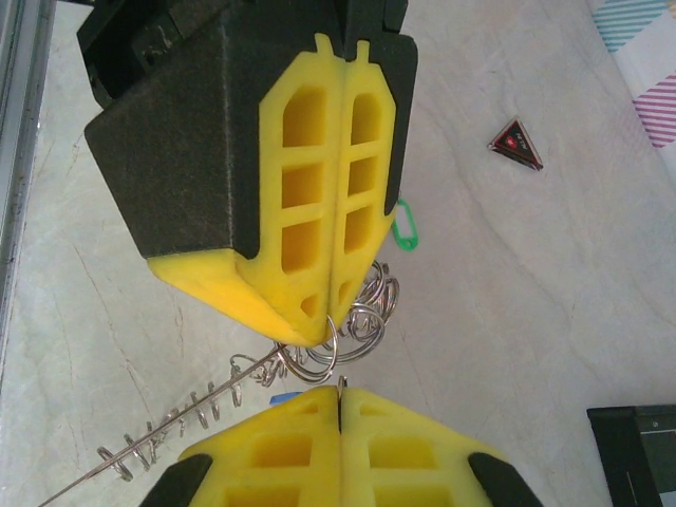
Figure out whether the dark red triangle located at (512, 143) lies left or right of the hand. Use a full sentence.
Aligning the TCP with the dark red triangle located at (512, 143) requires a shift to the right.
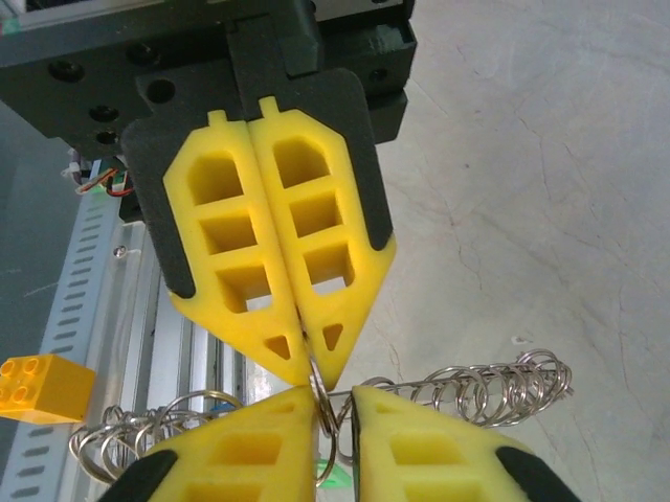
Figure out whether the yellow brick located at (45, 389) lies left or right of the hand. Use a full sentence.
Aligning the TCP with the yellow brick located at (45, 389) requires a shift to the left.
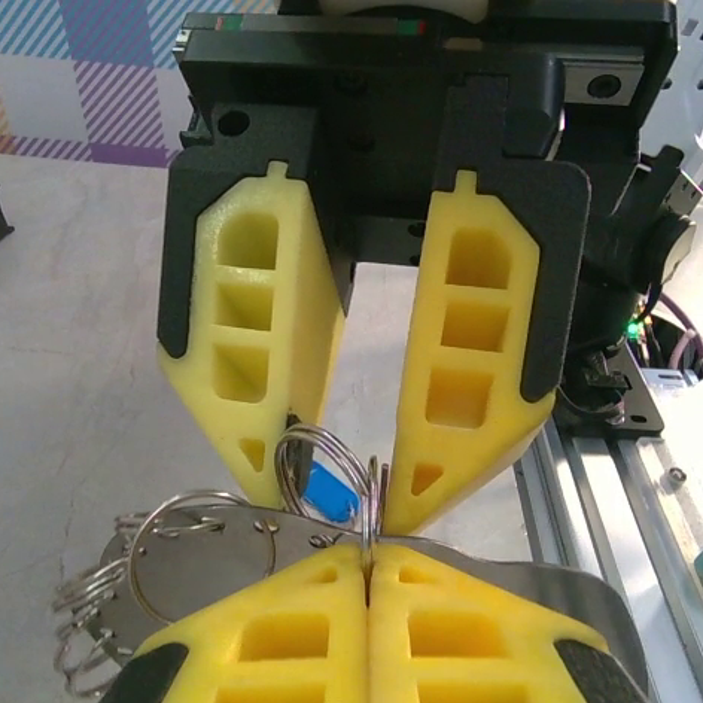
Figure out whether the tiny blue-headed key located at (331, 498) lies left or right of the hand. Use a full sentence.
Aligning the TCP with the tiny blue-headed key located at (331, 498) requires a shift to the left.
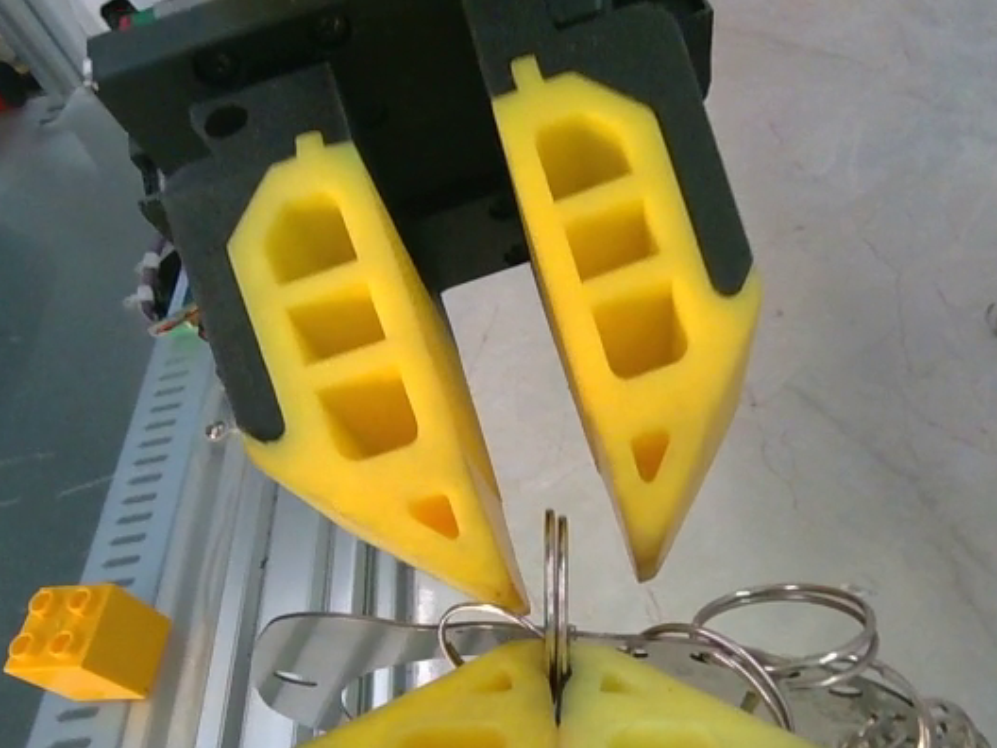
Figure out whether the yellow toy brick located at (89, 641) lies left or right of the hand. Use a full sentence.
Aligning the TCP with the yellow toy brick located at (89, 641) requires a shift to the left.
